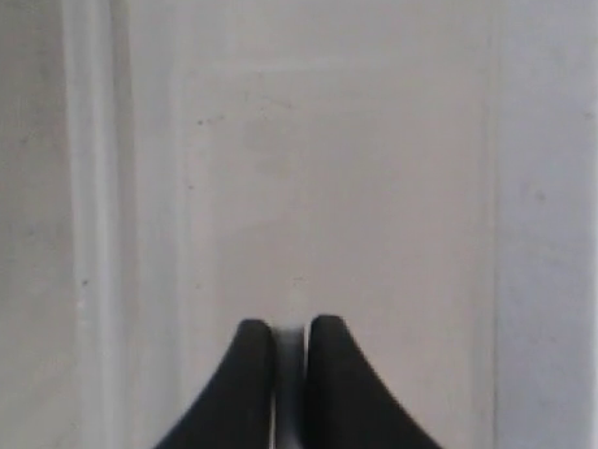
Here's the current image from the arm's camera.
farther item, the spot at pixel x=577, y=121 vs the spot at pixel x=11, y=307 = spot at pixel x=11, y=307
distance camera to the spot at pixel x=580, y=346 (centimetres) = 13
camera-to-spot at pixel x=559, y=346 distance (centimetres) = 13
depth difference (the spot at pixel x=33, y=434 farther than the spot at pixel x=597, y=11) (centimetres) = 3
camera range to the spot at pixel x=1, y=228 (centimetres) = 14
distance the spot at pixel x=33, y=434 to the spot at pixel x=577, y=121 (centimetres) = 13
